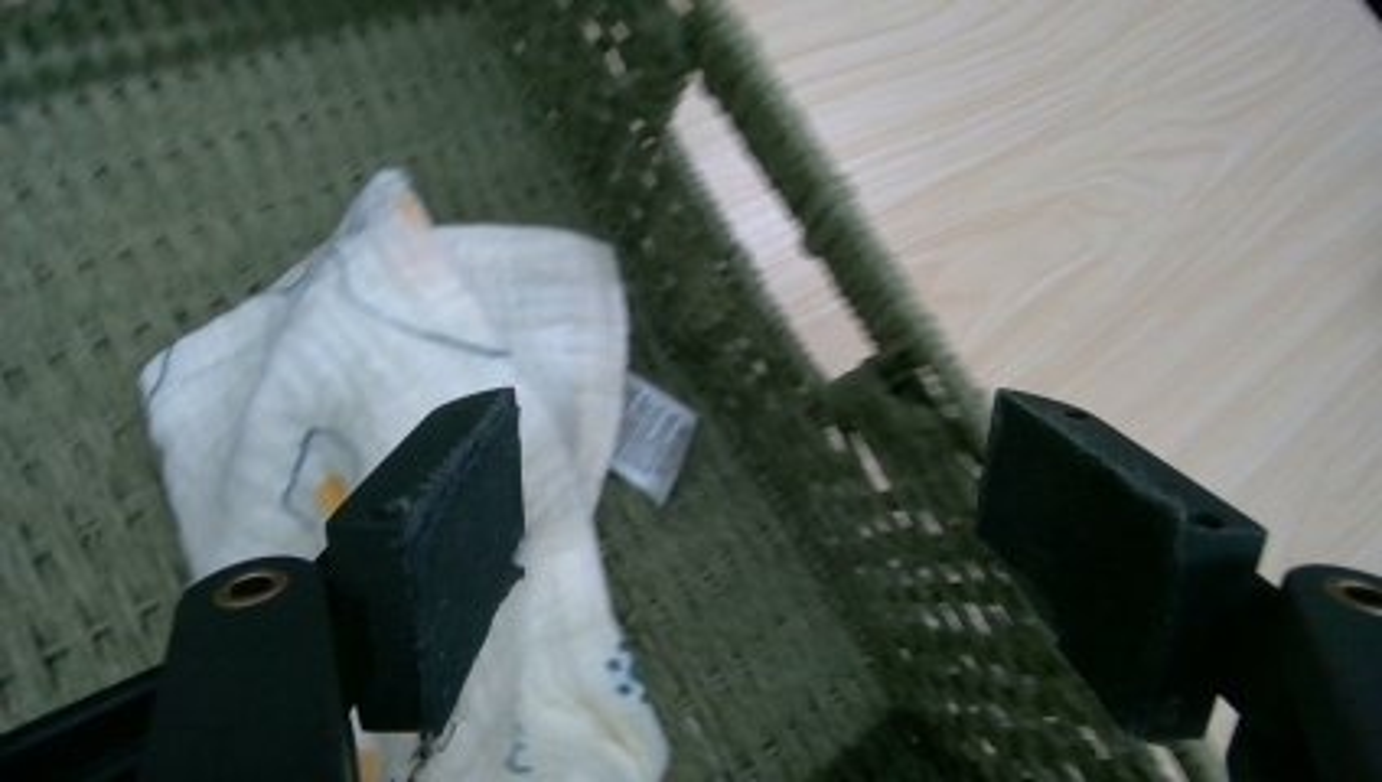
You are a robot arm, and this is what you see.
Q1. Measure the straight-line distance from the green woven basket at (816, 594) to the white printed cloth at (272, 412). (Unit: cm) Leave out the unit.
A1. 17.0

